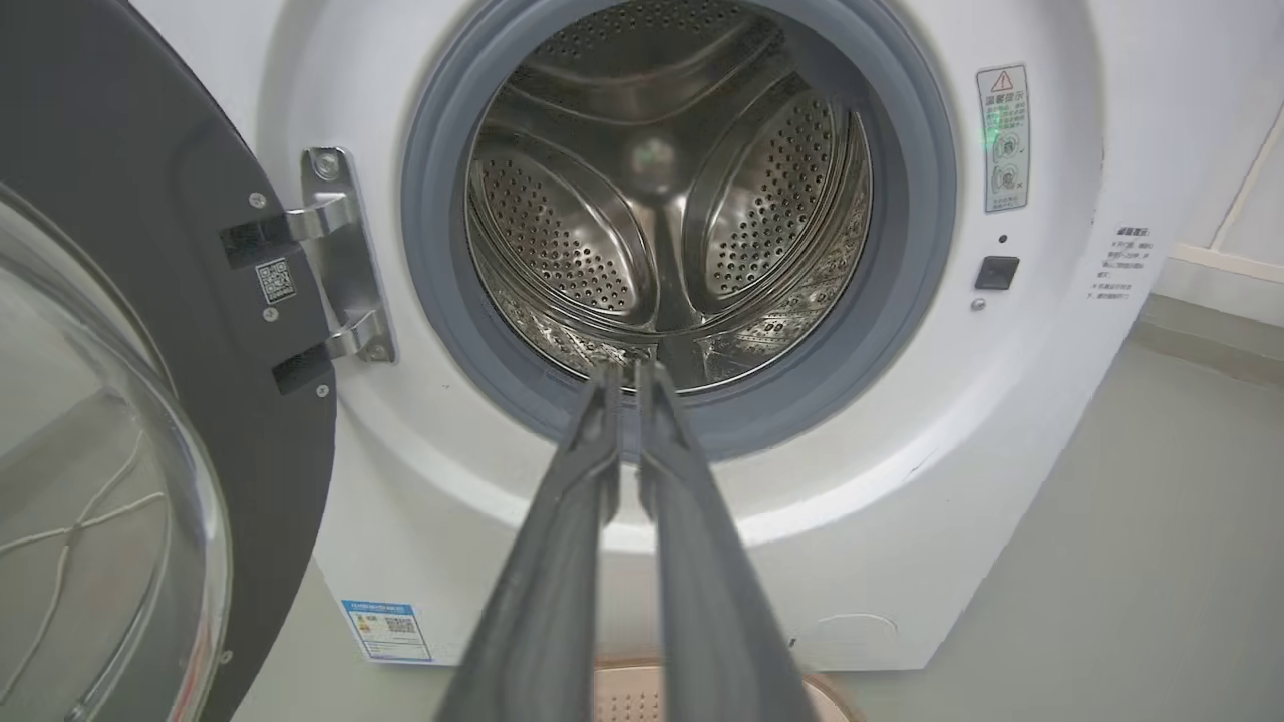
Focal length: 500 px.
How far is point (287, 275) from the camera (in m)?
0.259
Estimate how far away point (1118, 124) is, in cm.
25.1
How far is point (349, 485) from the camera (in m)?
0.387
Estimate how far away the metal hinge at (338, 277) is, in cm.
29.5
